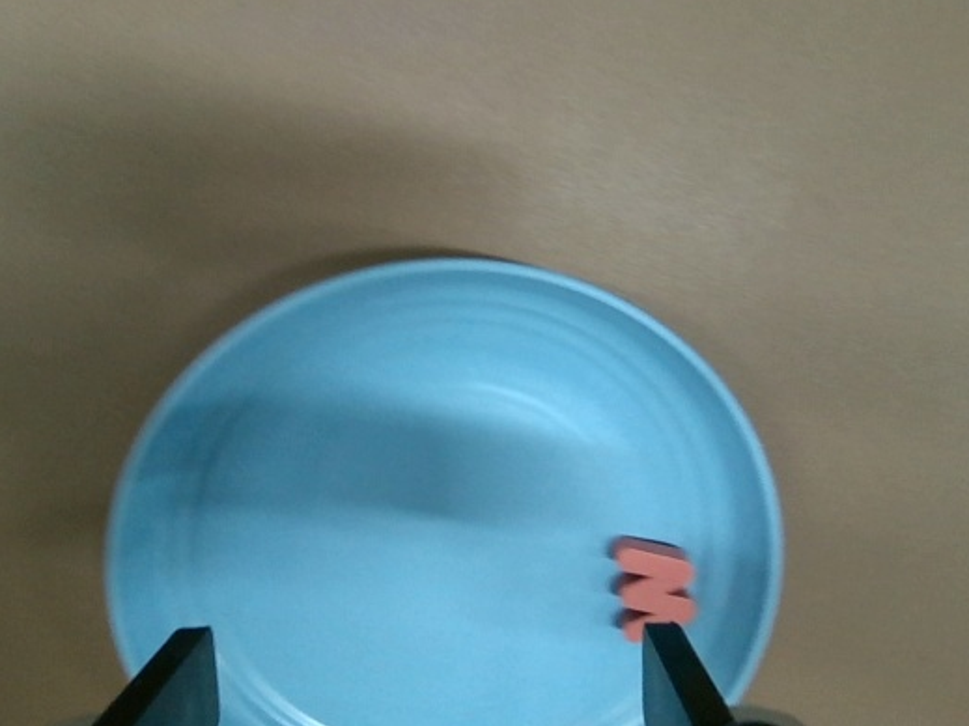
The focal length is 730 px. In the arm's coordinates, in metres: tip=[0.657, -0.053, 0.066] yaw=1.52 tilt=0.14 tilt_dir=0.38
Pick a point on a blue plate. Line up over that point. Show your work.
Blue plate: pixel (385, 488)
Where the gripper would land: (429, 507)
Error right in the image ~ -0.013 m
Error up in the image ~ 0.007 m
Image right, in the arm's axes = (cos(yaw), sin(yaw)) = (cos(1.52), sin(1.52)) = (0.051, 0.999)
Image up, in the arm's axes = (-sin(yaw), cos(yaw)) = (-0.999, 0.051)
Move = error right * image right + error up * image up = -0.013 * (0.051, 0.999) + 0.007 * (-0.999, 0.051) = (-0.008, -0.013) m
Goal = tip + move = (0.657, -0.053) + (-0.008, -0.013) = (0.649, -0.066) m
Distance to move = sqrt((-0.008)**2 + (-0.013)**2) = 0.015 m
Lined up before the move (within 0.02 m)? 0.015 < 0.02, so yes
